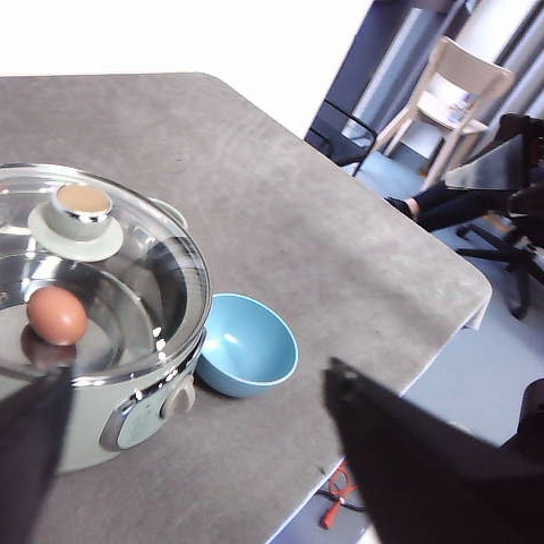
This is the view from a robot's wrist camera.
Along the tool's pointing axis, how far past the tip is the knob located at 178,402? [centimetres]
Still 22.6 cm.

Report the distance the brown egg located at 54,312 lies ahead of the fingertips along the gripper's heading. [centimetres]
27.4 cm ahead.

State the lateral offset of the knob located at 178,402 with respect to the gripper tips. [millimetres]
18 mm left to line up with the knob located at 178,402.

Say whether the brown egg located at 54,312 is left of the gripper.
yes

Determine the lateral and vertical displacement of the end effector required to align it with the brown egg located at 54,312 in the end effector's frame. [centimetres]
The in-plane displacement from the gripper axis to the brown egg located at 54,312 amounts to 12.1 cm left and 10.9 cm down.

